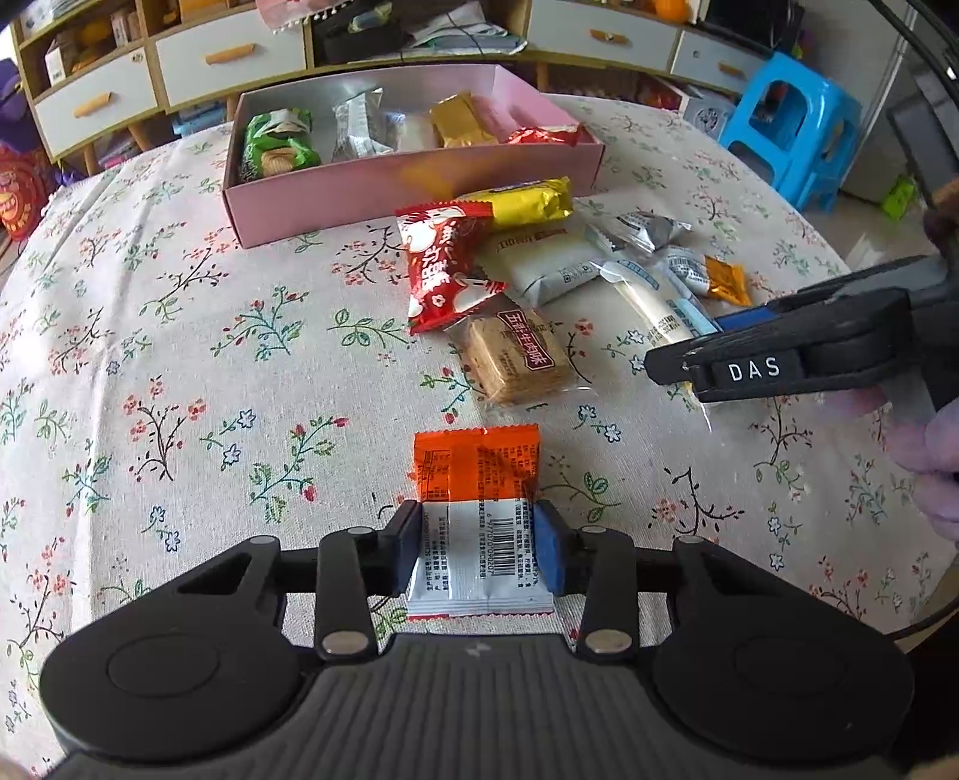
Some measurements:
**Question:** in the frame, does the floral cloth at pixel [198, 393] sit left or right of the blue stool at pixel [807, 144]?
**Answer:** Left.

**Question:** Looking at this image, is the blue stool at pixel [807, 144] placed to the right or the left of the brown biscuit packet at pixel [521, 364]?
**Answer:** Right.

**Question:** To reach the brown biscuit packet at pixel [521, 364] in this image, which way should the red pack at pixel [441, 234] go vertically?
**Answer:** Down.

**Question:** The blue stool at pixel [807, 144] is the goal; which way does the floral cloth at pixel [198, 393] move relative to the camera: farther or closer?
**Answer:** Farther.

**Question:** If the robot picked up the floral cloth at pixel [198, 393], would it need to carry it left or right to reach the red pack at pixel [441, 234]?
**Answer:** Right.

